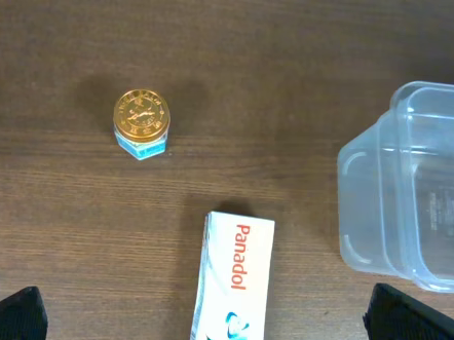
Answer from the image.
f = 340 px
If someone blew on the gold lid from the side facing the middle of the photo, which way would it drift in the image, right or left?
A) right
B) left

B

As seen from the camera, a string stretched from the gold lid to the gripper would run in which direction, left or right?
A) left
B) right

B

